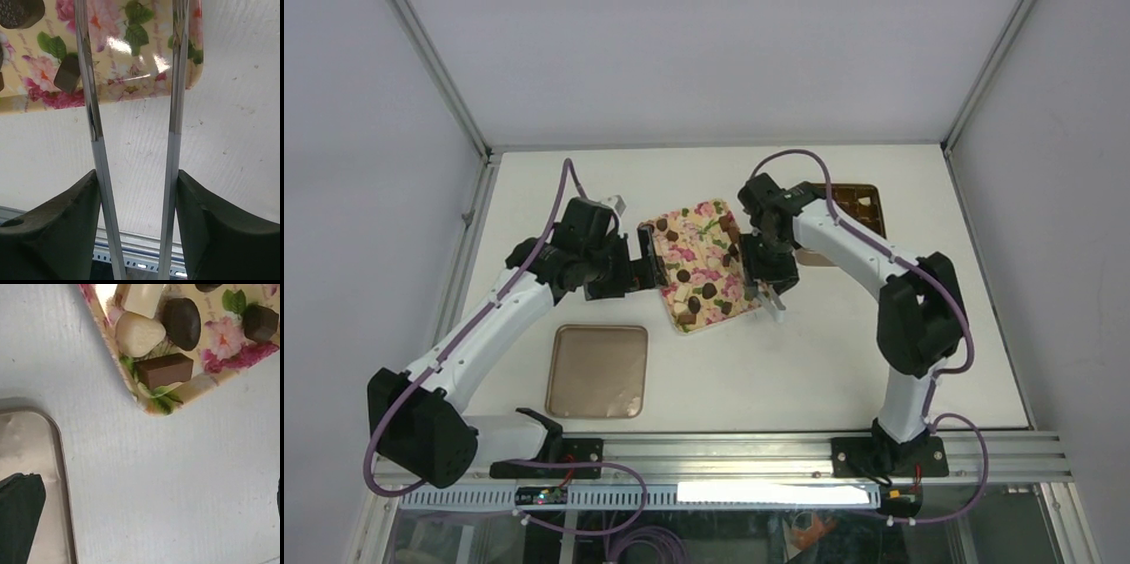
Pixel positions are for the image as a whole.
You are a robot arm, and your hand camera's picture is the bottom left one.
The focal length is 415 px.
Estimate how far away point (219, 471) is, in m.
0.358
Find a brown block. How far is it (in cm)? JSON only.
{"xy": [166, 371], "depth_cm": 28.1}
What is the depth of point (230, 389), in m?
0.336
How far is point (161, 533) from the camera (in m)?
0.354
